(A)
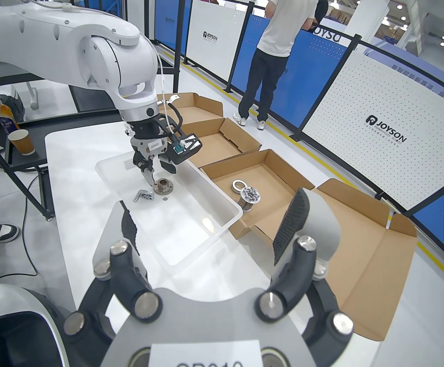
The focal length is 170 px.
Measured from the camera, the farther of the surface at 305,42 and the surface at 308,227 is the surface at 305,42.
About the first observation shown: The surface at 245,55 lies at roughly 224 cm from the camera.
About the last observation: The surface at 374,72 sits 134 cm from the camera.
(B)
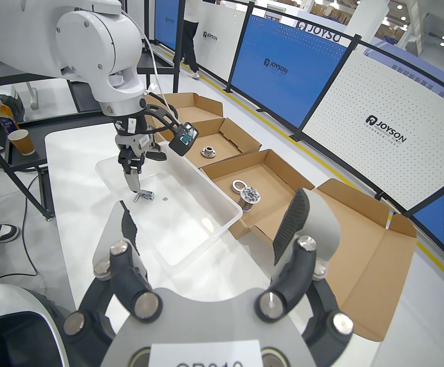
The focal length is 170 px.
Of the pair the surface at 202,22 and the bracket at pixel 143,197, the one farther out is the surface at 202,22.
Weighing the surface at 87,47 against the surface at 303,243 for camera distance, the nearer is the surface at 303,243.
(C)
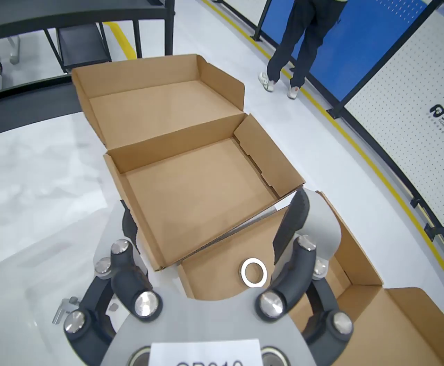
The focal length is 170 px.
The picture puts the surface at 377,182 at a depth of 136 cm.
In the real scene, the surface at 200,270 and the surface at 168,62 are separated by 49 cm, point to point.
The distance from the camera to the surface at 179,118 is 35 cm.
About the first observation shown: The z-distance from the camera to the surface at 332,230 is 8 cm.
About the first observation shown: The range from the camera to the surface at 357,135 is 160 cm.
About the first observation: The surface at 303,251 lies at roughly 7 cm from the camera.
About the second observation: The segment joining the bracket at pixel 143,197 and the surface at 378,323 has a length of 50 cm.
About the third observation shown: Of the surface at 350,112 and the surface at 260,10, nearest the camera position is the surface at 350,112.
